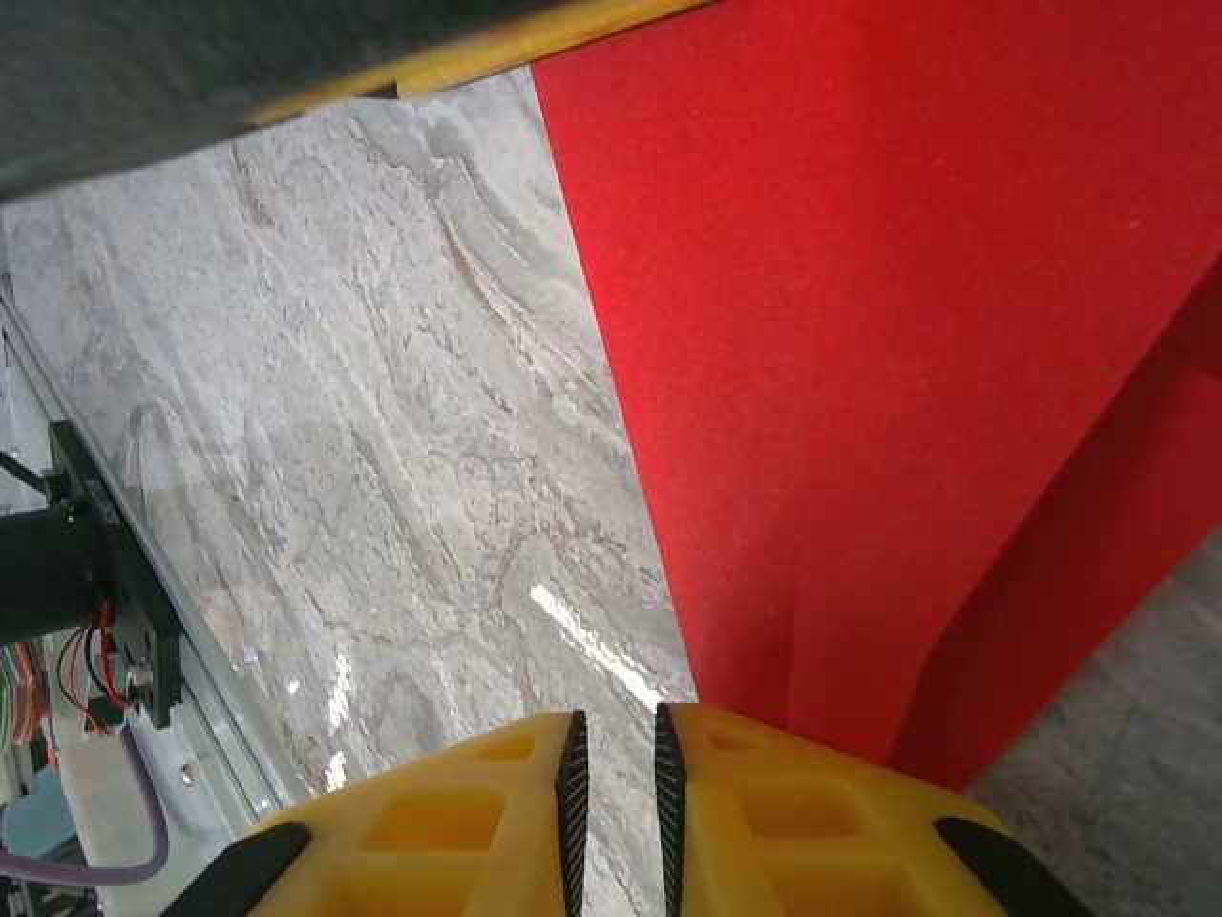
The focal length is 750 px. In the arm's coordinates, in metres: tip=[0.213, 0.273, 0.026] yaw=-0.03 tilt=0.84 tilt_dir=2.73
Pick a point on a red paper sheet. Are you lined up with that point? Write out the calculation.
Red paper sheet: at (888, 237)
Spot straight below the gripper: (694, 702)
Gap right in the image: about 0.026 m
Gap up in the image: about 0.059 m
Image right, in the arm's axes = (cos(yaw), sin(yaw)) = (cos(-0.03), sin(-0.03)) = (1.000, -0.030)
Image up, in the arm's axes = (-sin(yaw), cos(yaw)) = (0.030, 1.000)
Move = gap right * image right + gap up * image up = 0.026 * (1.000, -0.030) + 0.059 * (0.030, 1.000) = (0.028, 0.058) m
Target = tip + move = (0.213, 0.273) + (0.028, 0.058) = (0.241, 0.331) m
Length of the move = sqrt(0.028^2 + 0.058^2) = 0.064 m
Lined up (within 0.02 m)? 0.064 >= 0.02, so no
